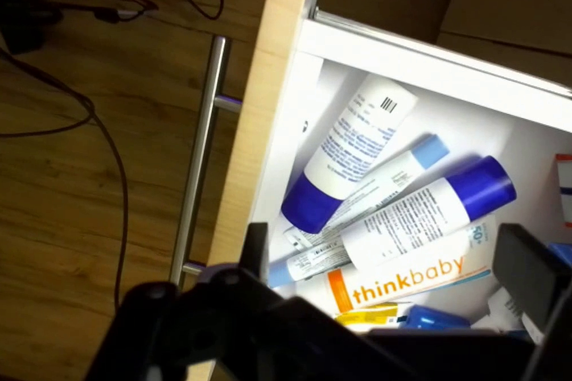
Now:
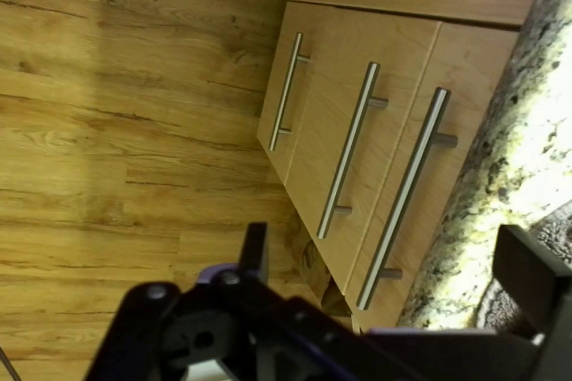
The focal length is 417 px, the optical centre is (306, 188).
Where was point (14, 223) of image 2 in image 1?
[163, 215]
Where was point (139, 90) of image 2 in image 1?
hidden
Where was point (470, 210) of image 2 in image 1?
out of view
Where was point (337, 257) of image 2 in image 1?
hidden
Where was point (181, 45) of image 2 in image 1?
hidden
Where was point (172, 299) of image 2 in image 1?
on the gripper
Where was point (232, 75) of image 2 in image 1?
hidden
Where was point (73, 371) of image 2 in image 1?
hidden
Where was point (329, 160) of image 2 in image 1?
hidden
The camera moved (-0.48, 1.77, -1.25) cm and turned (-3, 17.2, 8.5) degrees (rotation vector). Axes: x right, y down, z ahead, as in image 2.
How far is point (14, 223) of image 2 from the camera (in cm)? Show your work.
In image 1: (163, 215)
Lens distortion: small
Without the rotation = (163, 215) rotated by (3, -17.2, -8.5) degrees = (8, 230)
Shift in y = 230 − 223 = 7 px, too small to triangulate
Estimated depth ≈ 107.3 cm
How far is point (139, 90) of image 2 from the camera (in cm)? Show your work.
In image 1: hidden, so can't triangulate
Estimated depth ≈ 102.3 cm
